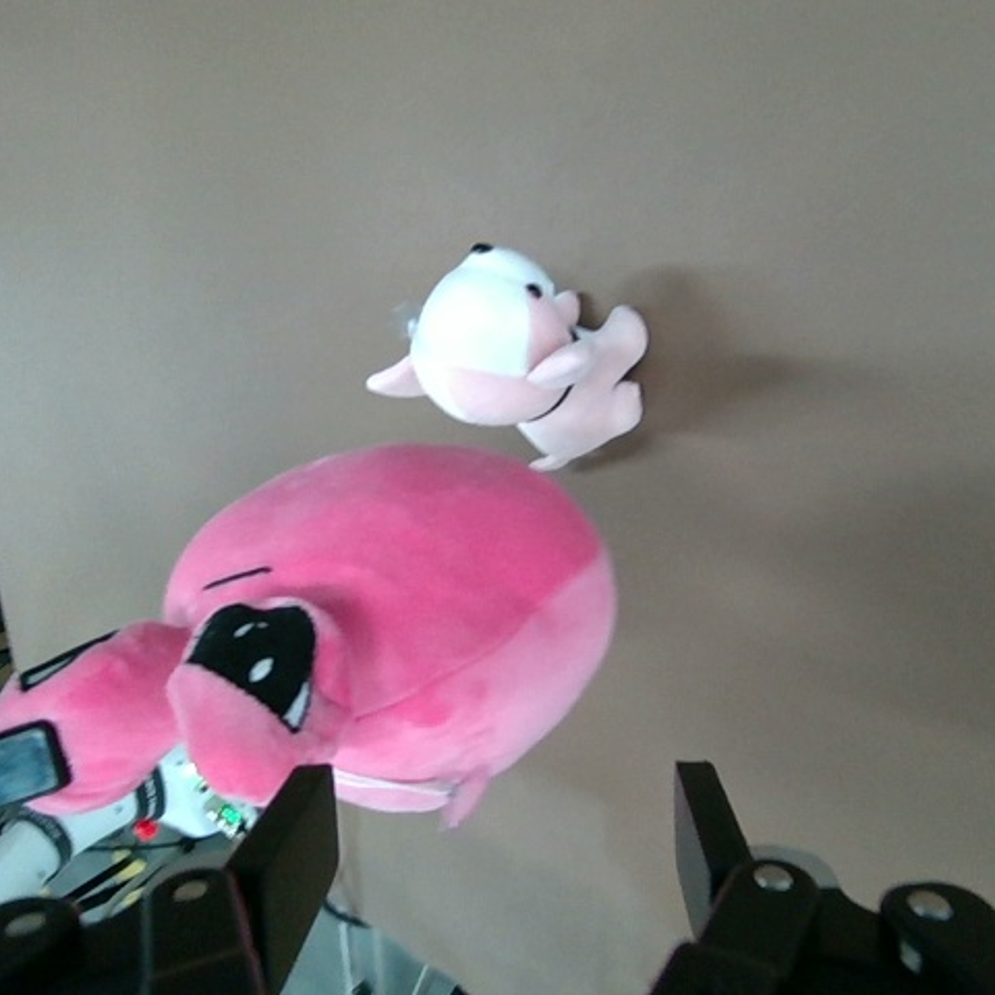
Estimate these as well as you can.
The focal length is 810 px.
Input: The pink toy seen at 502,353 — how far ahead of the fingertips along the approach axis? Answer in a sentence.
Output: Along the gripper's pointing direction, the pink toy seen at 502,353 lies ahead of the fingertips by 343 millimeters.
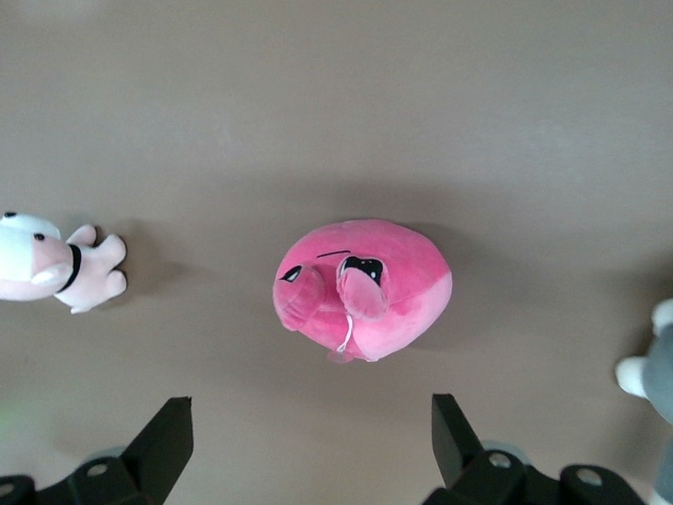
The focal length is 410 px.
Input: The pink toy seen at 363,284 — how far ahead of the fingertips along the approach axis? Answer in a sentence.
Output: Along the gripper's pointing direction, the pink toy seen at 363,284 lies ahead of the fingertips by 154 millimeters.
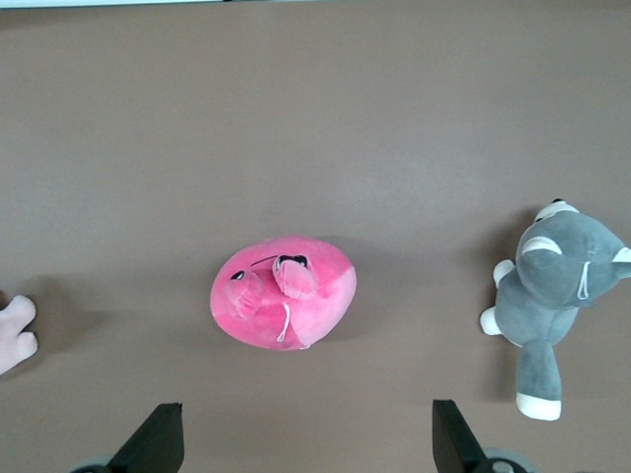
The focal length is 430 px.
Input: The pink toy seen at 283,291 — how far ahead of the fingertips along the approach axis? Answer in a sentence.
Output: Along the gripper's pointing direction, the pink toy seen at 283,291 lies ahead of the fingertips by 299 millimeters.
